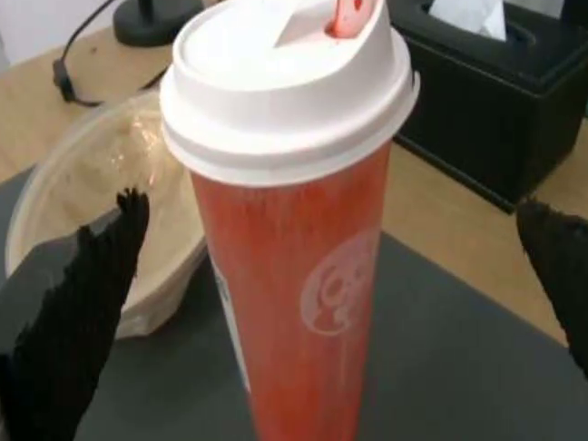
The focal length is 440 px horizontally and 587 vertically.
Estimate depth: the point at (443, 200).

40.9cm.

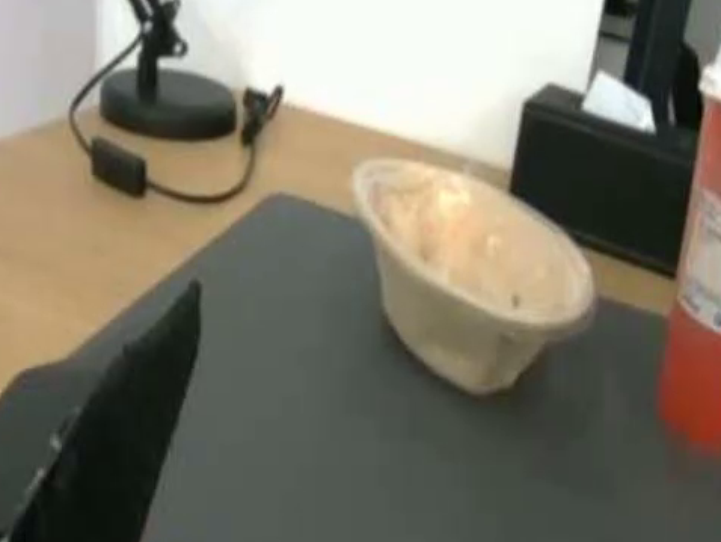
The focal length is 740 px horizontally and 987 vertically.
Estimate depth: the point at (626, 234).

71.2cm.

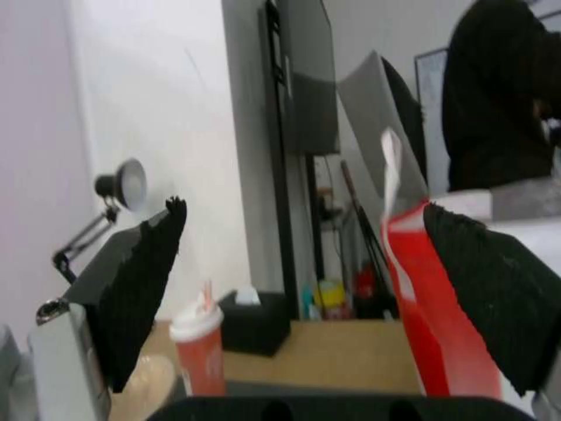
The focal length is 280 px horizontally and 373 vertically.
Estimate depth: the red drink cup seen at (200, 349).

47.0cm.

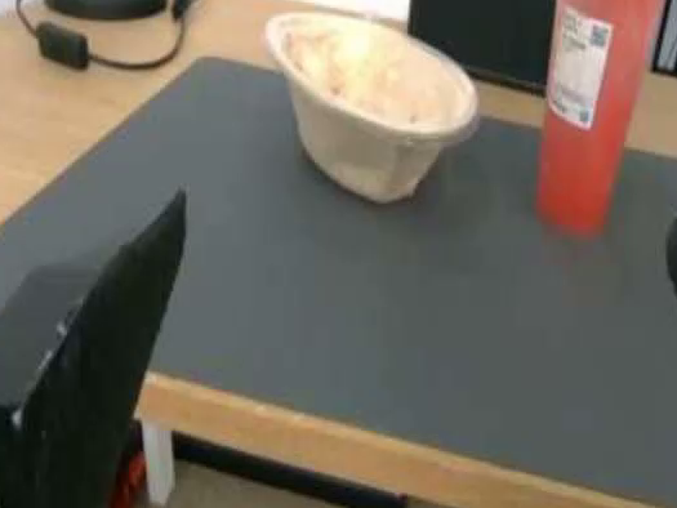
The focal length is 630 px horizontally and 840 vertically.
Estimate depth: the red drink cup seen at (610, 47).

41.0cm.

